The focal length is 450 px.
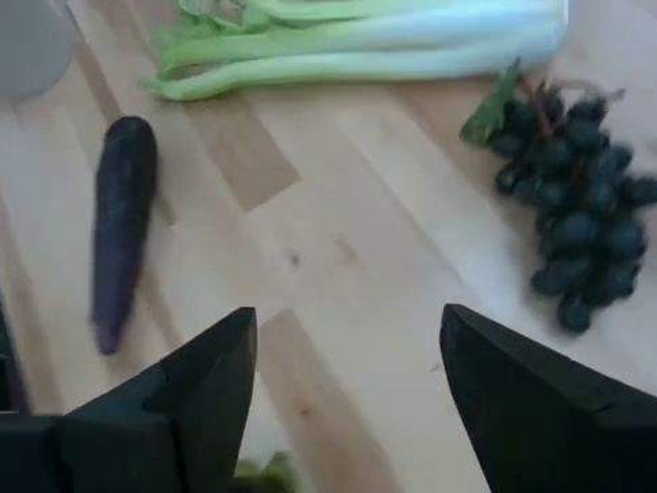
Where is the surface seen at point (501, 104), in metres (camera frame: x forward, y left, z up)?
(0.262, -0.100, 0.082)

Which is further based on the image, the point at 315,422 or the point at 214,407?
the point at 315,422

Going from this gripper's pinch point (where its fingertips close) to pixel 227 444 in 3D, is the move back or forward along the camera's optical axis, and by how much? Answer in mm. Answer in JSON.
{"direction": "back", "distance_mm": 26}

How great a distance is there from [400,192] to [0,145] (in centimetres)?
35.0

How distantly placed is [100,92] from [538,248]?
1.212 feet

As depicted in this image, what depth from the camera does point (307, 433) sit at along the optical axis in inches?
9.80

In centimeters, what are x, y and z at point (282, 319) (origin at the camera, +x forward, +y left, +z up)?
(27.6, 2.9, -4.6)

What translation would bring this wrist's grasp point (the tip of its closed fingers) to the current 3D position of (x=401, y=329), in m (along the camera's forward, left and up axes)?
(0.153, -0.036, -0.030)

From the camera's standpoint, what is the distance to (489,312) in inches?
10.13

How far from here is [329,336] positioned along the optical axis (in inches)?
10.52

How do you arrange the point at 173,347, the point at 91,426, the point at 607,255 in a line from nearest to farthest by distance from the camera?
the point at 91,426, the point at 607,255, the point at 173,347

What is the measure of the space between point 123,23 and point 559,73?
377 millimetres

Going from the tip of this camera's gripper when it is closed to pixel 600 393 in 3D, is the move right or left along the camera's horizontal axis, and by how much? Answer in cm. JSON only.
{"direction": "right", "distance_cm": 3.3}

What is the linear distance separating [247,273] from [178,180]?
3.84 inches

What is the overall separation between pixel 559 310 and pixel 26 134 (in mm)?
432

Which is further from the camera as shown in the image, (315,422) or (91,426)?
(315,422)

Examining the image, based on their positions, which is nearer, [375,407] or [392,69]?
[375,407]

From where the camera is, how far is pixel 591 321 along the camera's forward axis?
24.7 cm

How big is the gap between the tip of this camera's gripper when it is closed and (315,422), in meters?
0.163

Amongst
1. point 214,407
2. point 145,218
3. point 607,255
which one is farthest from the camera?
point 145,218

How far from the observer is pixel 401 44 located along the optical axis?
0.304m

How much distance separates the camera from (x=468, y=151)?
29.8 cm

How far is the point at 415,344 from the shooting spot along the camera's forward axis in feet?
0.845

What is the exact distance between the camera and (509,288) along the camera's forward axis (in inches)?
10.26

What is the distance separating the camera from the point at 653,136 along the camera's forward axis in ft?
0.922

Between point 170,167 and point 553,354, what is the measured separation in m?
0.313

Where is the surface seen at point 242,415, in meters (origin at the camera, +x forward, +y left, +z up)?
(0.093, 0.018, -0.036)
